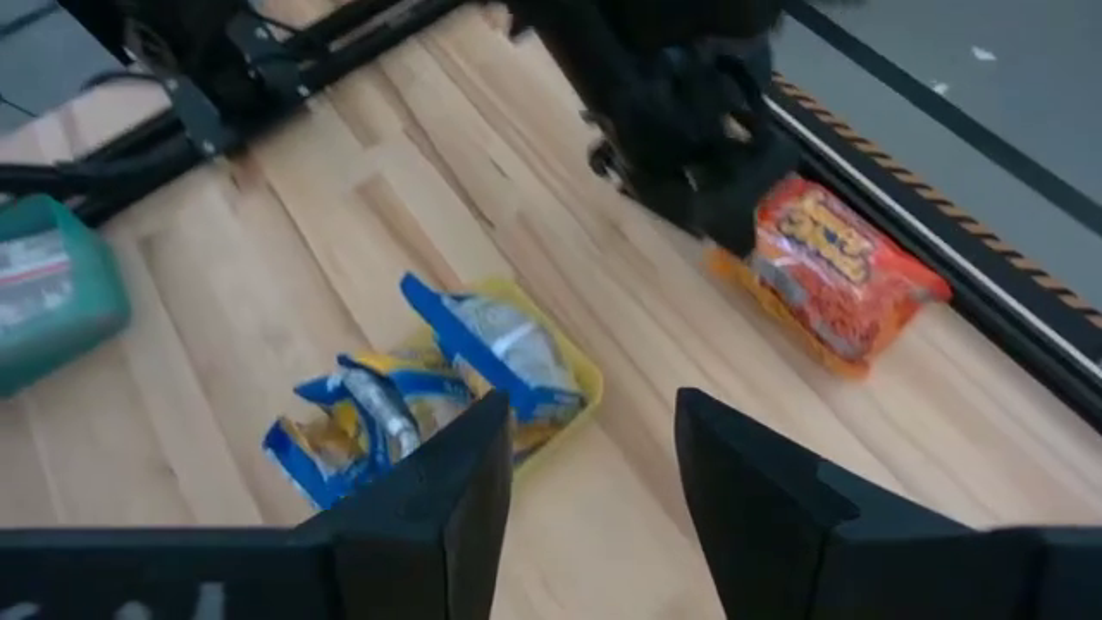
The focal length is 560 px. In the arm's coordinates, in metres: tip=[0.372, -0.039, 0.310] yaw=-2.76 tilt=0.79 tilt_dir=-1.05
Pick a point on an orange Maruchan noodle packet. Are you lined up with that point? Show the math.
Orange Maruchan noodle packet: pixel (832, 278)
Going straight down, the gripper lands at: (618, 520)
Error right in the picture: about 0.167 m
Error up in the picture: about 0.168 m
Picture right, in the arm's axes = (cos(yaw), sin(yaw)) = (cos(-2.76), sin(-2.76)) = (-0.928, -0.372)
Picture up, in the arm's axes = (-sin(yaw), cos(yaw)) = (0.372, -0.928)
Move = error right * picture right + error up * picture up = 0.167 * (-0.928, -0.372) + 0.168 * (0.372, -0.928) = (-0.092, -0.218) m
New position = tip + move = (0.372, -0.039) + (-0.092, -0.218) = (0.280, -0.257) m
Distance to move = sqrt((-0.092)^2 + (-0.218)^2) = 0.237 m
Lined up (within 0.02 m)? 0.237 >= 0.02, so no
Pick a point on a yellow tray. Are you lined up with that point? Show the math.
Yellow tray: pixel (500, 290)
Going straight down, the gripper lands at: (618, 520)
Error right in the picture: about -0.079 m
Error up in the picture: about 0.157 m
Picture right, in the arm's axes = (cos(yaw), sin(yaw)) = (cos(-2.76), sin(-2.76)) = (-0.928, -0.372)
Picture up, in the arm's axes = (-sin(yaw), cos(yaw)) = (0.372, -0.928)
Move = error right * picture right + error up * picture up = -0.079 * (-0.928, -0.372) + 0.157 * (0.372, -0.928) = (0.132, -0.116) m
New position = tip + move = (0.372, -0.039) + (0.132, -0.116) = (0.504, -0.155) m
Distance to move = sqrt(0.132^2 + (-0.116)^2) = 0.176 m
Lined up (within 0.02 m)? 0.176 >= 0.02, so no
